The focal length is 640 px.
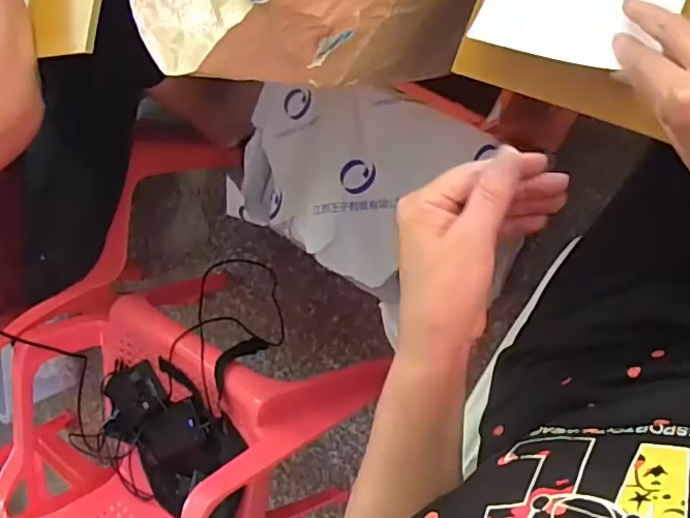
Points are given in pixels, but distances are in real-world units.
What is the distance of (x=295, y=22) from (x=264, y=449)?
22.72 inches

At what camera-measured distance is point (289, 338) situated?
4.013ft

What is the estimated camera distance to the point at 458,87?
66.6 cm

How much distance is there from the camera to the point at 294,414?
2.797 ft

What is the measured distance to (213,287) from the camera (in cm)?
131.7

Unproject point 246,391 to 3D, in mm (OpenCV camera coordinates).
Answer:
(-144, 177, 869)

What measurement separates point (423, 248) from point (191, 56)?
25.6cm

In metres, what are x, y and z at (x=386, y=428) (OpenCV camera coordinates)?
(0.021, 0.100, 0.376)

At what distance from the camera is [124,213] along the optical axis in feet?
3.459

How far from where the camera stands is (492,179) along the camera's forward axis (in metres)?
0.343

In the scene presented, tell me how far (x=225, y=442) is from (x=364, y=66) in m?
0.624

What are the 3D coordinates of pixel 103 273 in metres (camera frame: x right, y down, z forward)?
(-0.406, 0.022, 0.996)

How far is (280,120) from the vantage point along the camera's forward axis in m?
0.929

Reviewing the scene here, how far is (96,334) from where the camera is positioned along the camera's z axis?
3.419 ft

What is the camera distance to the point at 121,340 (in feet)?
3.388
